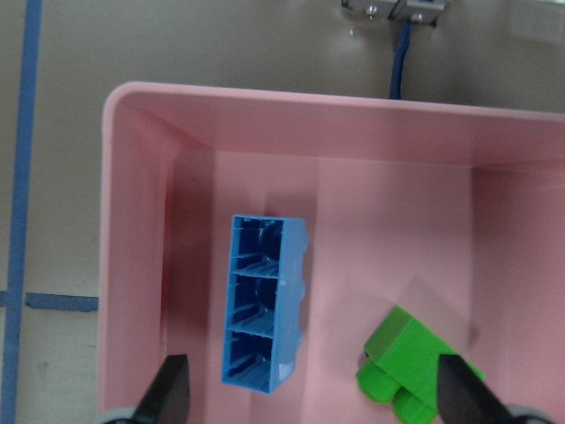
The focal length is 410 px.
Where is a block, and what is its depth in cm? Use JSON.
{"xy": [263, 252], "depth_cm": 26.3}
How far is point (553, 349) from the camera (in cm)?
29.9
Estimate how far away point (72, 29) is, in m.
0.273
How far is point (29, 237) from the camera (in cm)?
27.1
